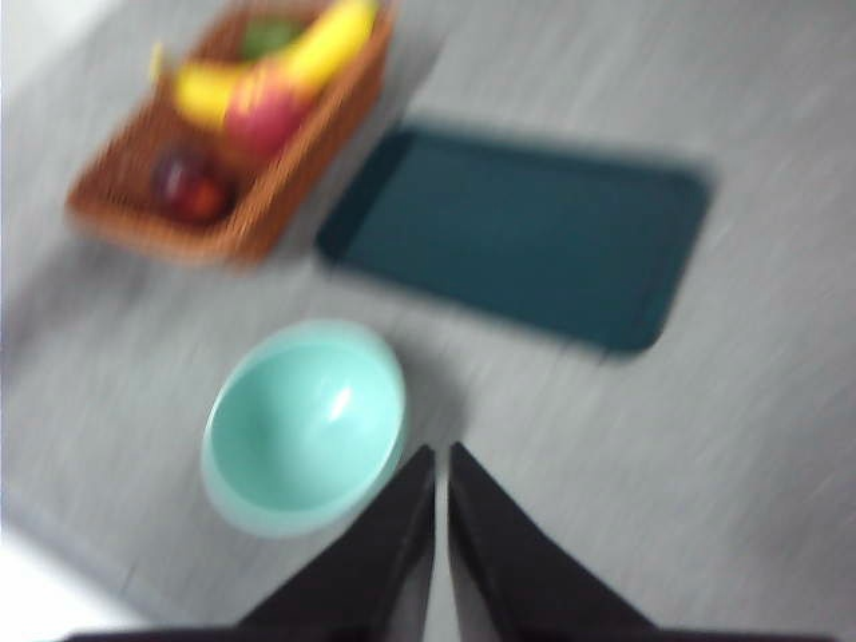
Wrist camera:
To be level with the bowl near (304, 425), the gripper must still advance 24.0 centimetres.
With respect to the fingers, the bowl near (304, 425) is located on the left.
